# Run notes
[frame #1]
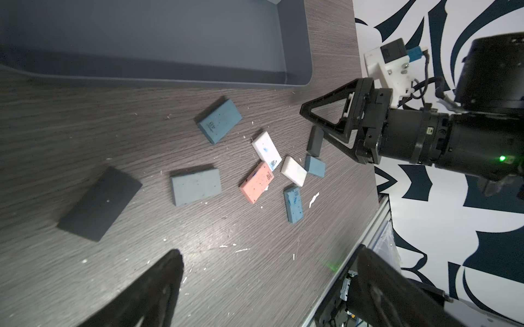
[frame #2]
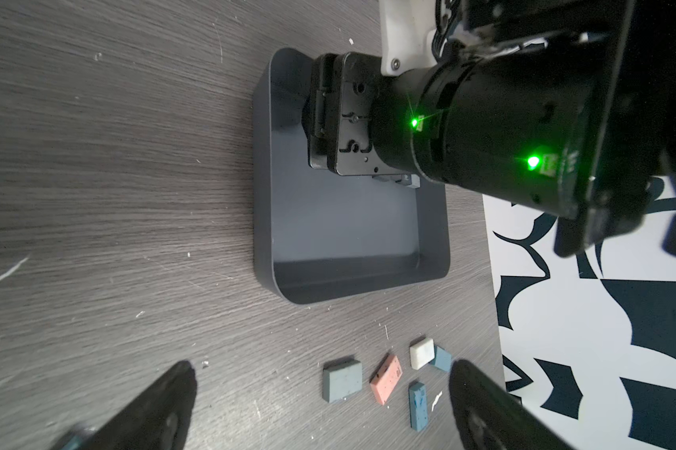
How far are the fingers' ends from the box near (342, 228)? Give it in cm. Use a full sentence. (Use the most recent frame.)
Distance from the claw tips to the box near (342, 228) is estimated at 19.6 centimeters.
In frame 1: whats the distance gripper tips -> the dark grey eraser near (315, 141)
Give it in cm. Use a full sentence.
Measured from the fingertips, the dark grey eraser near (315, 141) is 24.7 centimeters away.
